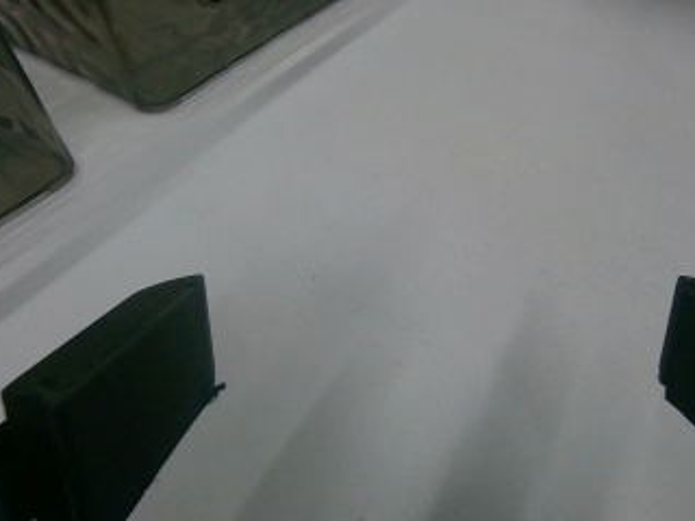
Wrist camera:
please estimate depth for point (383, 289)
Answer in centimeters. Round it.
15 centimeters.

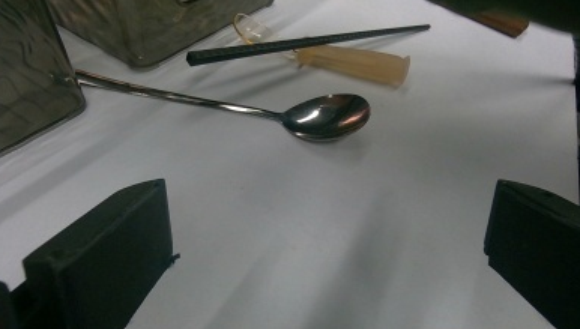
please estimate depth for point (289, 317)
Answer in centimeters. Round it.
12 centimeters.

